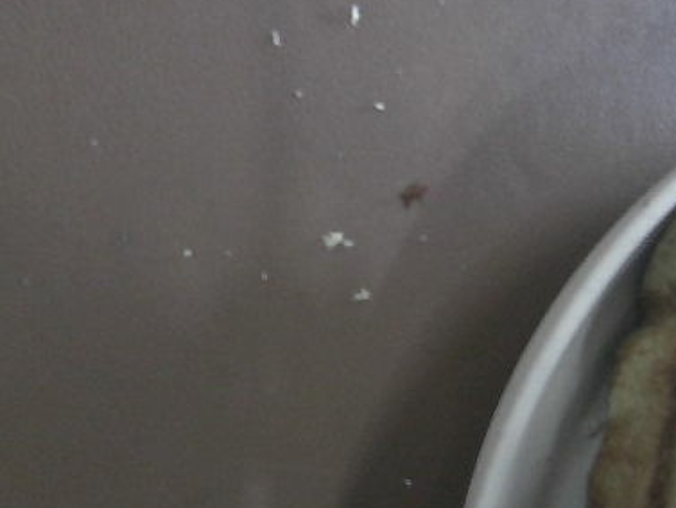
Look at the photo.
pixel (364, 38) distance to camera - 142mm.
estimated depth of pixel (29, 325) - 134mm.
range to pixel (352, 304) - 149mm.
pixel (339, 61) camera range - 142mm.
